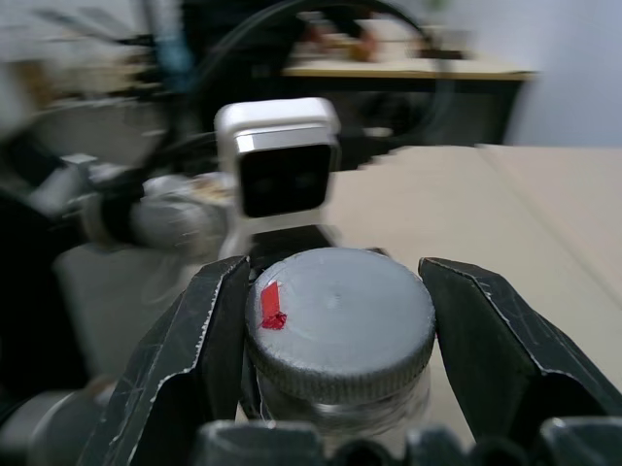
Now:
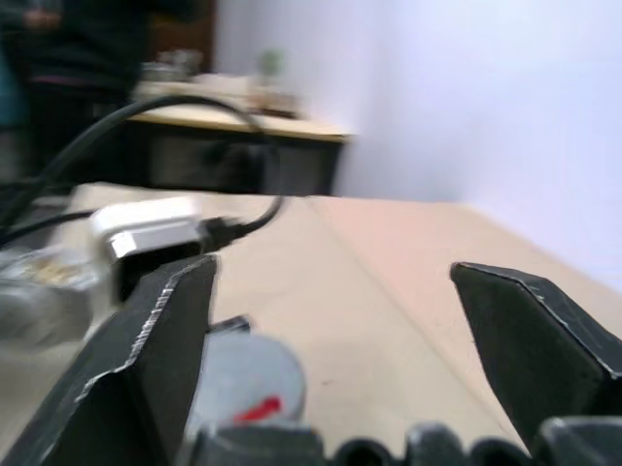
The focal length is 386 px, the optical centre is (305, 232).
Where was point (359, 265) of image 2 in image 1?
[540, 227]
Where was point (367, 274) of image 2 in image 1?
[552, 238]
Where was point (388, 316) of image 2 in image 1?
[581, 291]
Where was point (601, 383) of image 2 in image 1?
on the gripper
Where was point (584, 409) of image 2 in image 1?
on the gripper
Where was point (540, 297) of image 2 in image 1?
on the gripper
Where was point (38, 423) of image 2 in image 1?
on the gripper
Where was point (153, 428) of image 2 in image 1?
on the gripper
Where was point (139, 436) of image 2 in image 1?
on the gripper
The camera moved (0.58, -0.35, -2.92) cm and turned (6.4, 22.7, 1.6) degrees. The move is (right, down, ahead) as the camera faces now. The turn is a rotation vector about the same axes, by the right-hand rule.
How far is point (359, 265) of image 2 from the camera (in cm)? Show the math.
Match in image 1: (540, 227)
Lens distortion: small
With the camera's turn undone = (540, 227) rotated by (-6.4, -22.7, -1.6) degrees = (364, 265)
Disparity in x = 364 - 359 = 5 px, too small to triangulate
Estimated depth ≈ 49.6 cm
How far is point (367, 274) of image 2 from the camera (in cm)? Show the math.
Match in image 1: (552, 238)
Lens distortion: small
With the camera's turn undone = (552, 238) rotated by (-6.4, -22.7, -1.6) degrees = (374, 274)
Disparity in x = 374 - 367 = 7 px, too small to triangulate
Estimated depth ≈ 47.7 cm
